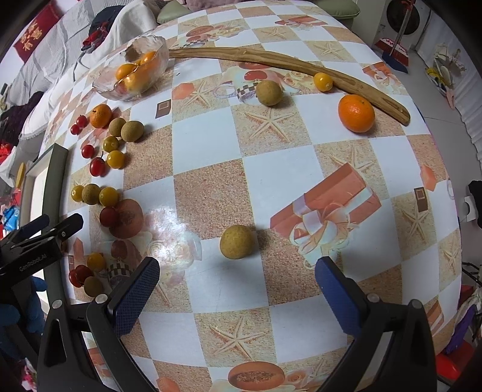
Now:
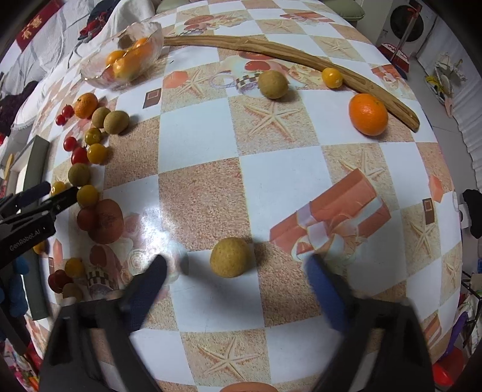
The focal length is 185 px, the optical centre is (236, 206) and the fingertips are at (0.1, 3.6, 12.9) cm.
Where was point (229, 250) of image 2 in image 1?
[235, 234]
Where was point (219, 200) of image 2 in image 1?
[226, 195]
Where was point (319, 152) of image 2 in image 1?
[312, 150]
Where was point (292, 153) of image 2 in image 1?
[287, 152]
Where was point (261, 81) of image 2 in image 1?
[258, 90]
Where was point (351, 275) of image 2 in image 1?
[345, 258]
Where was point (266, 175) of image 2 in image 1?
[266, 172]
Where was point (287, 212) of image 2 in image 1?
[284, 203]
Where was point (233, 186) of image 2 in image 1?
[238, 183]
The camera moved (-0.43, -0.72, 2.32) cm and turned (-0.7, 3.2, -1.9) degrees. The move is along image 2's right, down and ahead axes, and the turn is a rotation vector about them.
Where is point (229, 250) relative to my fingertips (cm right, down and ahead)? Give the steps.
Same point in image 1: (235, 234)
Lens distortion: small
With the camera's turn undone = (235, 234) rotated by (0.7, -3.2, 1.9) degrees = (224, 232)
Parallax in y = 232 - 250 = -18 px
Pixels from centre = 232 - 206 = 26 px
Depth = (focal length * move down - pixels from centre * move ahead) / parallax = (185 * (-0.72) - 26 * 2.32) / (-18) = (-133.2 - 60.32) / (-18) = -193.52 / (-18) = 10.8 cm
Right of the camera = (x - centre x) * depth / focal length = (229 - 236) * 10.8 / 185 = -0.4 cm
Down from the camera = (y - centre y) * depth / focal length = (250 - 206) * 10.8 / 185 = 2.6 cm
From the fingertips = (right, down, depth) - fingertips = (-0.4, 2.6, 10.8) - (0.1, 3.6, 12.9) = (-0.5, -1.0, -2.1) cm
Between the fingers? maybe
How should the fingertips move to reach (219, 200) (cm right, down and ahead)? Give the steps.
Same point in image 1: (226, 195)
Lens distortion: small
With the camera's turn undone = (226, 195) rotated by (0.7, -3.2, 1.9) degrees = (216, 192)
Parallax in y = 192 - 200 = -8 px, too small to triangulate
Estimated depth ≈ 13.1 cm
Right of the camera = (x - centre x) * depth / focal length = (219 - 236) * 13.1 / 185 = -1.2 cm
Down from the camera = (y - centre y) * depth / focal length = (200 - 206) * 13.1 / 185 = -0.4 cm
From the fingertips = (right, down, depth) - fingertips = (-1.2, -0.4, 13.1) - (0.1, 3.6, 12.9) = (-1.3, -4.0, 0.2) cm
Between the fingers? no
